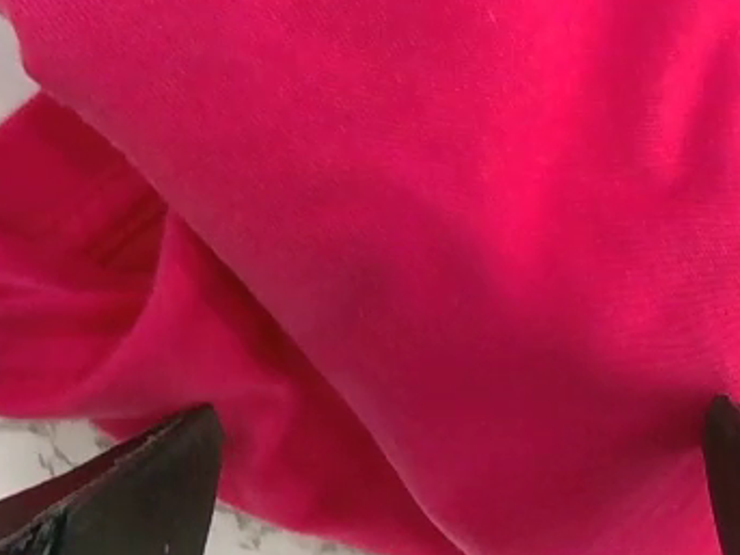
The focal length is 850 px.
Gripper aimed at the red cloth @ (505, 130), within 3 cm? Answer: No
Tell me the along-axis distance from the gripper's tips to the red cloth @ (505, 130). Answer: 0.7 in
